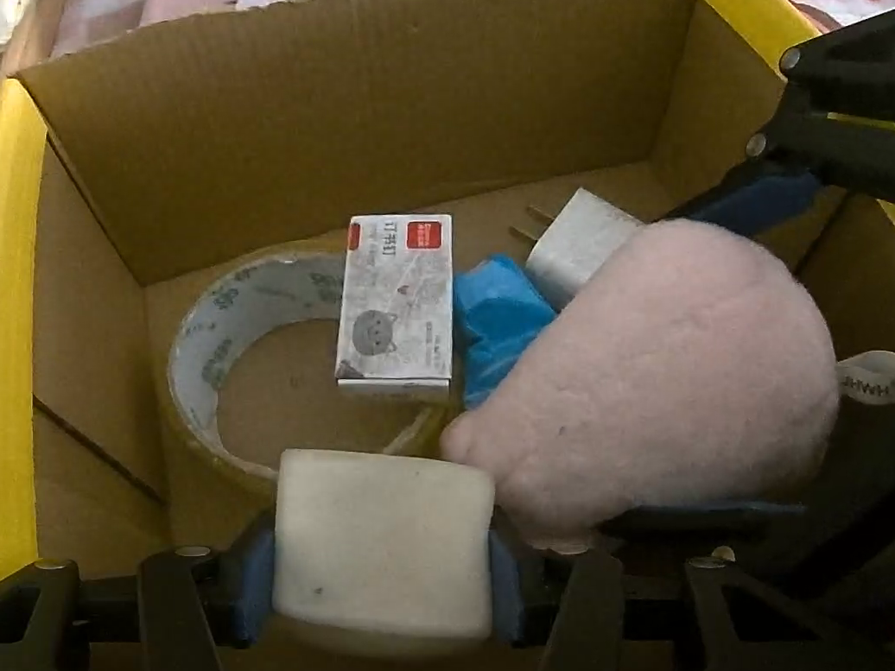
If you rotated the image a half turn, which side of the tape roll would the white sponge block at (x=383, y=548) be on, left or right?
Left

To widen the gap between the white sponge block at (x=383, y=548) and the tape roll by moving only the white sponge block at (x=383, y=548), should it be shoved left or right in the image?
Right

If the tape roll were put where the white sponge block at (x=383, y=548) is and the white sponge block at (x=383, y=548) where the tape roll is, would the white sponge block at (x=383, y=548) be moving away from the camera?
Yes

